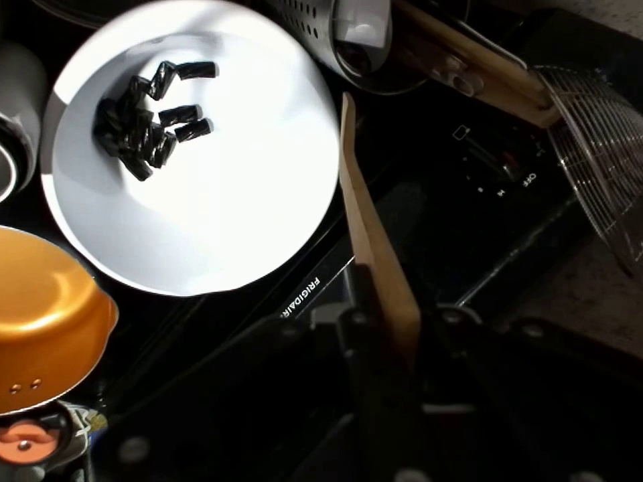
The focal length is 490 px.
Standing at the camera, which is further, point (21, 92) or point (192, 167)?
point (192, 167)

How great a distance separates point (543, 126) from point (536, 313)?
0.764 feet

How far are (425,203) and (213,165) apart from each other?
25.3 cm

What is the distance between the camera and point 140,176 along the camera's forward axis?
54.0 centimetres

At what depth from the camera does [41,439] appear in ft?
1.607

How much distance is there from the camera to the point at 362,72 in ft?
1.217

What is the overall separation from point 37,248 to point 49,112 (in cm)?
23.2

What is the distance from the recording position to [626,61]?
1.405ft

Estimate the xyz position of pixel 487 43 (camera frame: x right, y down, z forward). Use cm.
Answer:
(12.5, -14.9, 38.0)

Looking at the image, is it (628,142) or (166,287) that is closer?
(628,142)

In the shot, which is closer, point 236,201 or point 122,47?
point 122,47

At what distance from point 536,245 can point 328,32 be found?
24.8 centimetres

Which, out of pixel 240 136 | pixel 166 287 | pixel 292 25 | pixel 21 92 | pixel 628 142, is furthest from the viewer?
pixel 240 136

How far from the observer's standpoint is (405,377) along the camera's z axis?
9.8cm

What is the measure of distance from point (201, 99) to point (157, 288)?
0.211 meters

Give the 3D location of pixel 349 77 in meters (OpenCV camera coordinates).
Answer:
(0.022, -0.127, 0.384)

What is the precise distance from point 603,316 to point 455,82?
270mm

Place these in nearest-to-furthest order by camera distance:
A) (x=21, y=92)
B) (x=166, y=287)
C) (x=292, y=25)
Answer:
(x=21, y=92)
(x=292, y=25)
(x=166, y=287)

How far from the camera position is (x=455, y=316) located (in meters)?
0.131

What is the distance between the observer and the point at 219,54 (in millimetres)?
498

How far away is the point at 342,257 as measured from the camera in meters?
0.517

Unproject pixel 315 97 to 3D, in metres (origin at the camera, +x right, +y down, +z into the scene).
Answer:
(-0.007, -0.134, 0.458)

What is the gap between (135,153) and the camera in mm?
528
